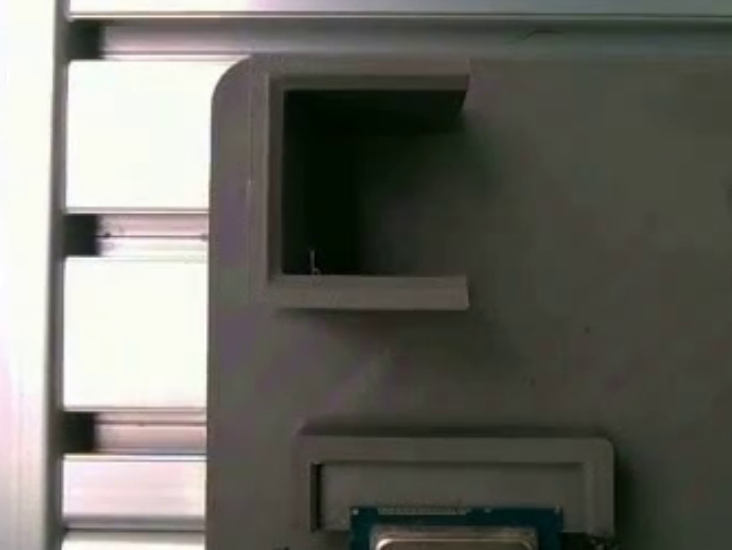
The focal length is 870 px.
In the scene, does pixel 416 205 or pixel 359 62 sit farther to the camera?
pixel 416 205

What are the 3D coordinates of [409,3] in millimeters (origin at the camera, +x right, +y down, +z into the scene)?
(9, -55, 174)

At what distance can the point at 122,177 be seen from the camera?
17.7 cm

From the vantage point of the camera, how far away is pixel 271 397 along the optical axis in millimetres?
169

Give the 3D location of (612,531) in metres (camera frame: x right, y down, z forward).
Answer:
(0.044, 0.046, 0.155)

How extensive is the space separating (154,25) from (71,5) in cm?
1.8

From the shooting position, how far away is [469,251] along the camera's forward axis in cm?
16.7

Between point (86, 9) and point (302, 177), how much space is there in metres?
0.068

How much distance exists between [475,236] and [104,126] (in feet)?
0.257

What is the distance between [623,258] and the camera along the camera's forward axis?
16.5 cm

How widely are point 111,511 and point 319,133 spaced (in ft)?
0.286

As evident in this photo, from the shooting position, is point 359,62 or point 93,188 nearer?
point 359,62

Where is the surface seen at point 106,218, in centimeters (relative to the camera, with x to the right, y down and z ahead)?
(-5.3, -1.2, 17.9)

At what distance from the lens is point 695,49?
0.566 feet

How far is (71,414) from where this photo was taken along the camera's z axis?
0.180 m

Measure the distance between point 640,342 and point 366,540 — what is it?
6.3 cm

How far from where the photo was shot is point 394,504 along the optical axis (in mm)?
158

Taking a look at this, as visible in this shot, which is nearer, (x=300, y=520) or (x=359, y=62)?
(x=359, y=62)

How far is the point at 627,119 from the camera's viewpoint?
165 mm

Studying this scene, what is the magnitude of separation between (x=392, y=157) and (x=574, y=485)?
0.228ft

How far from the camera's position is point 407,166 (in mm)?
167
